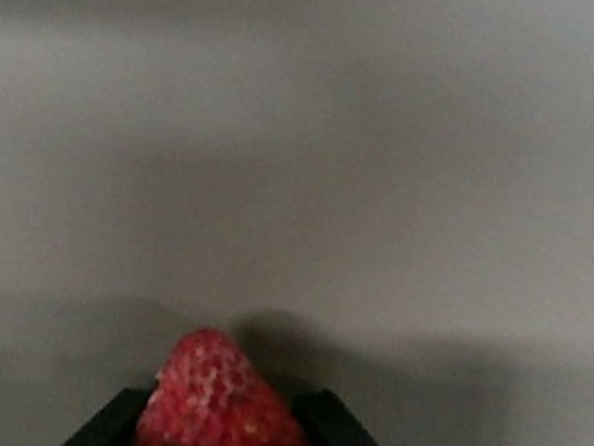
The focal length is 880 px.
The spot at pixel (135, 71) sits 136 millimetres from the camera.
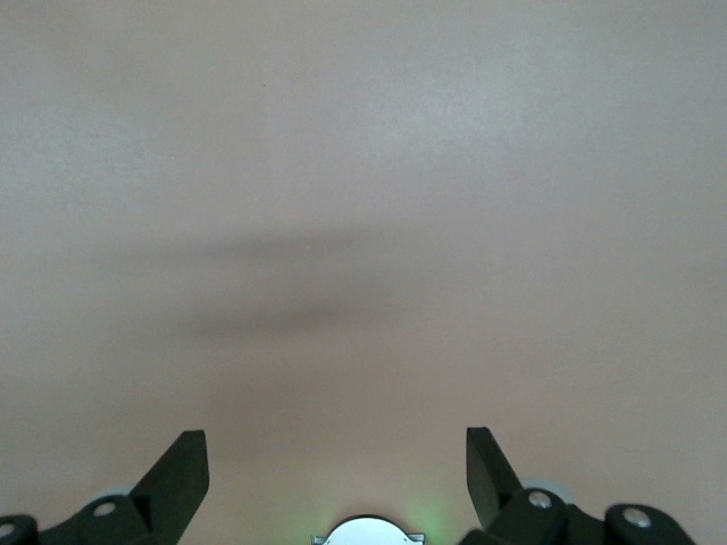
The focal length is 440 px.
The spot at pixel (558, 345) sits 638 millimetres from the camera.
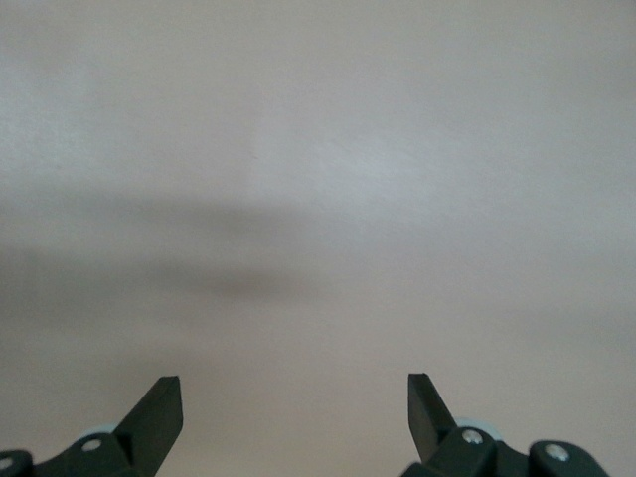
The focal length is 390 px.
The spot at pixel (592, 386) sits 523 millimetres from the camera.
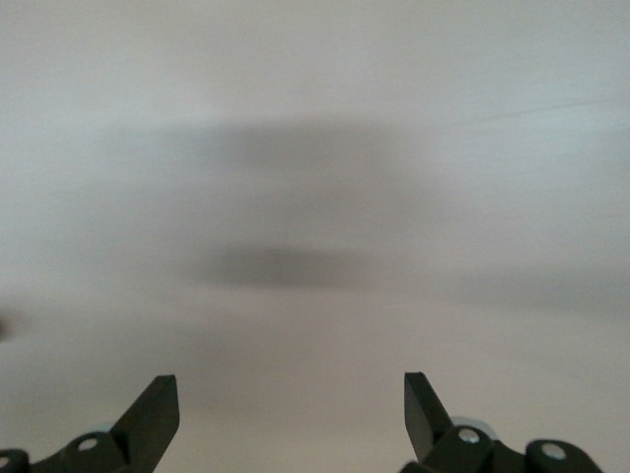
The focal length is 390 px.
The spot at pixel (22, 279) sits 386 millimetres from the camera.
